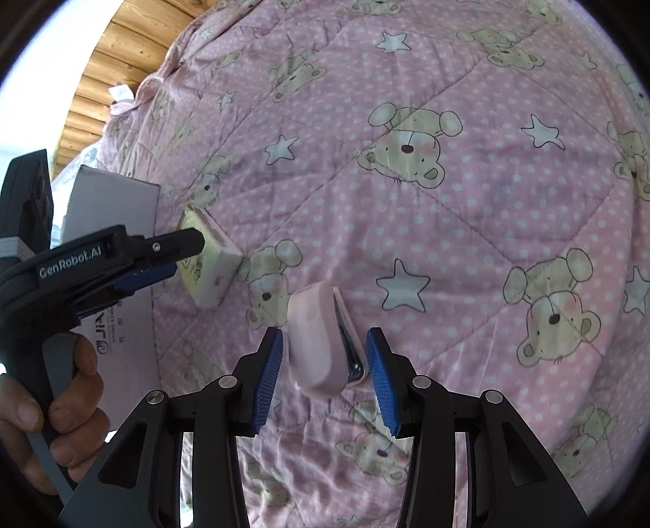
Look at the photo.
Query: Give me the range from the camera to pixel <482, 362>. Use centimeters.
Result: 10.3 cm
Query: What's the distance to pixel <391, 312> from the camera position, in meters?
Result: 0.129 m
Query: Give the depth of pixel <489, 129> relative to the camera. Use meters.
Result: 0.104 m
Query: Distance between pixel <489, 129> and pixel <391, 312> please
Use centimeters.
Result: 12.3 cm
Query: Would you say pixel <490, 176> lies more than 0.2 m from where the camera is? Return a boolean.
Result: False
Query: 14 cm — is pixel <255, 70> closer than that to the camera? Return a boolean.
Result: False
